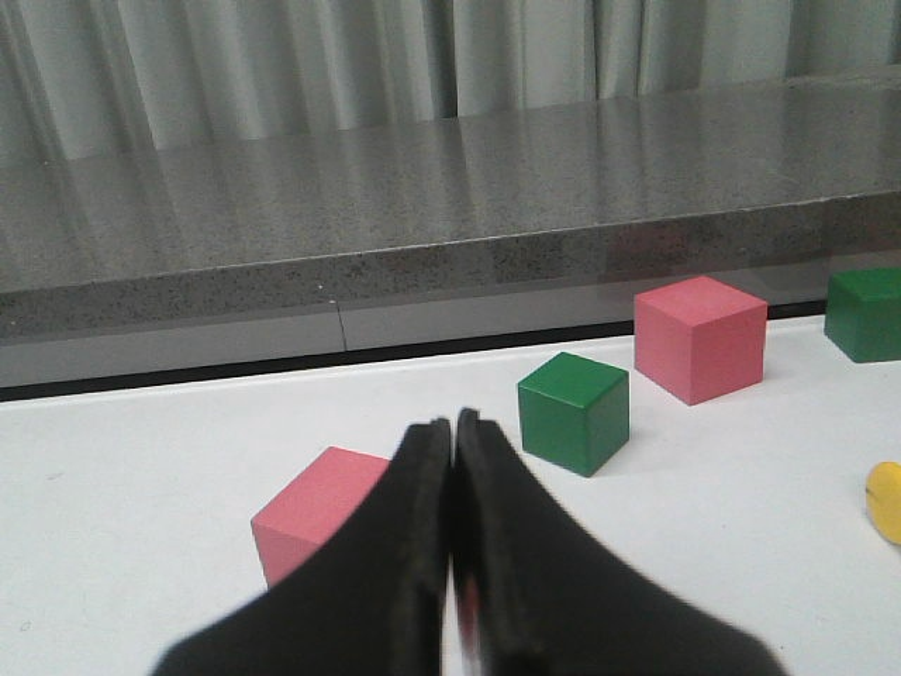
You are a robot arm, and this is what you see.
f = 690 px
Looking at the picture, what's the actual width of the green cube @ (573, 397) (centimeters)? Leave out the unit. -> 6.5
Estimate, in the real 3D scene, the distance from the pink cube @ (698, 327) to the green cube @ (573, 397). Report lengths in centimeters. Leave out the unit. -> 10.3
